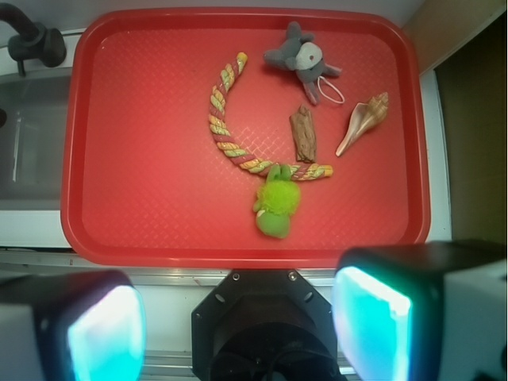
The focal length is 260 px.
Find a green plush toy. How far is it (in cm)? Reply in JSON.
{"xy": [276, 204], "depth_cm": 26.0}
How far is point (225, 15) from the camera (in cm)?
30.5
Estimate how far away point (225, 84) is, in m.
0.290
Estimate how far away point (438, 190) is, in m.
0.303
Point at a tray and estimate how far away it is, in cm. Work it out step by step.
Position in the image: (144, 205)
Opposite edges: (67, 138), (424, 138)
Size in the image = 424 - 67 = 357 px
Actual size ≈ 40.5 cm
Depth = focal length · actual size / size in the image = 260 · 40.5 / 357 = 29.5 cm
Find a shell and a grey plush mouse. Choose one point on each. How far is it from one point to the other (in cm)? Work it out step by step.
Shell: pixel (363, 124), depth ≈ 28.5 cm
Grey plush mouse: pixel (306, 59), depth ≈ 27.3 cm
Difference across the image ≈ 9.3 cm
Depth difference = 28.5 - 27.3 = 1.2 cm
Straight-line distance = √(difference across the image² + depth difference²) = √(9.3² + 1.2²) = 9.4 cm
